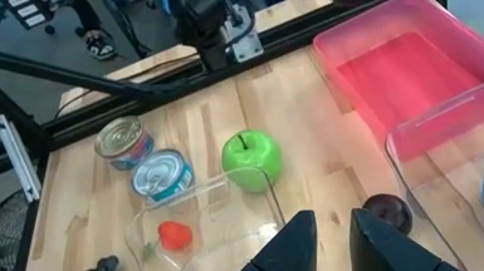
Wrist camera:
How far away does the green apple at (250, 151) sit from the point where this was shot? [millimetres] No need to be exact. around 529 mm
Can the hand, opened 40 mm, get around the green apple at (250, 151)? nope
Estimate the camera's range to the pink bin at (405, 58). [millimetres] No need to be exact. around 659 mm
